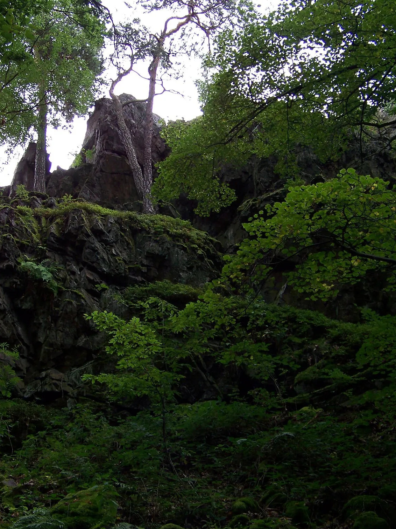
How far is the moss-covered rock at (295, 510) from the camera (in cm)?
564.1
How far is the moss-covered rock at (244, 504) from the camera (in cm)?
589.8
